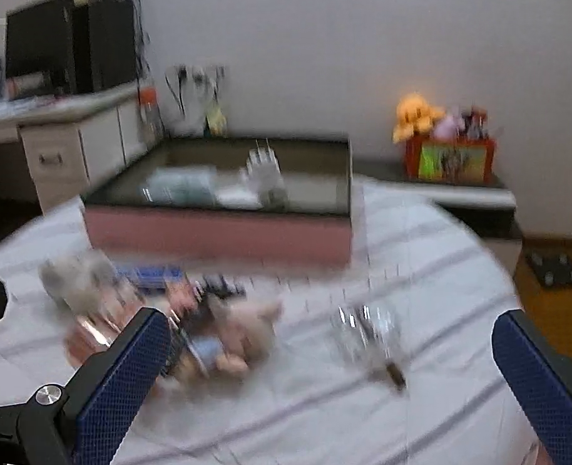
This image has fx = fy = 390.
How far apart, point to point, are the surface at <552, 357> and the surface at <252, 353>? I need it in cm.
19.2
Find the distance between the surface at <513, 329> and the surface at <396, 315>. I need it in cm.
19.2
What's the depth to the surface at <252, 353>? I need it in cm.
24.0
